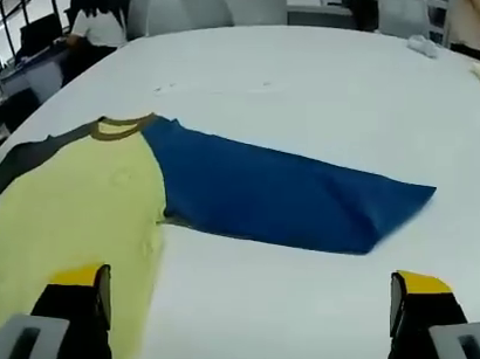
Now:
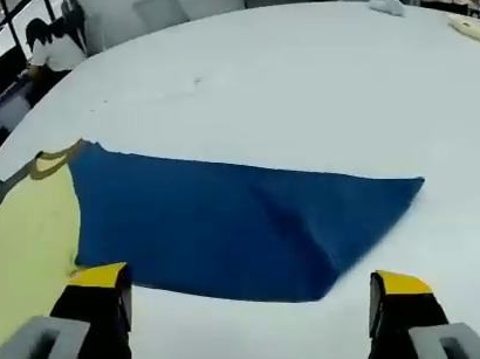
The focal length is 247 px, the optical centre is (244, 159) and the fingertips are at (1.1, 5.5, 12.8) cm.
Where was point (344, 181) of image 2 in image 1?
[380, 180]
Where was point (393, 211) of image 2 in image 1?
[410, 207]
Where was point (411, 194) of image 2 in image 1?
[424, 198]
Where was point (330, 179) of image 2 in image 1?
[370, 177]
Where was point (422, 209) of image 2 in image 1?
[430, 211]
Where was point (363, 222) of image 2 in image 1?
[386, 213]
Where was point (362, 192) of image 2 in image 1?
[391, 190]
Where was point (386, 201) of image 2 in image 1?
[406, 199]
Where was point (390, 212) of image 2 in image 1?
[408, 207]
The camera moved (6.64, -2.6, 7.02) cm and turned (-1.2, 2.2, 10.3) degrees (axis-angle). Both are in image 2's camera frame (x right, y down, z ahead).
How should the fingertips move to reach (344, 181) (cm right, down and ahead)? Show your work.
Match in image 1: (380, 180)
Lens distortion: too large to triangulate
Depth by eye ≈ 18.7 cm
Right of the camera ≈ 8.1 cm
Down from the camera ≈ 1.8 cm
Offset = (right, down, depth) - fingertips = (8.1, 1.8, 18.7) - (1.1, 5.5, 12.8) = (7.0, -3.7, 5.9) cm
Would closing now pinch that exact spot? no
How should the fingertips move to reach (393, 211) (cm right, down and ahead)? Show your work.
Match in image 1: (410, 207)
Lens distortion: too large to triangulate
Depth by eye ≈ 15.7 cm
Right of the camera ≈ 11.1 cm
Down from the camera ≈ 3.8 cm
Offset = (right, down, depth) - fingertips = (11.1, 3.8, 15.7) - (1.1, 5.5, 12.8) = (10.0, -1.7, 2.9) cm
Would closing now pinch that exact spot? no
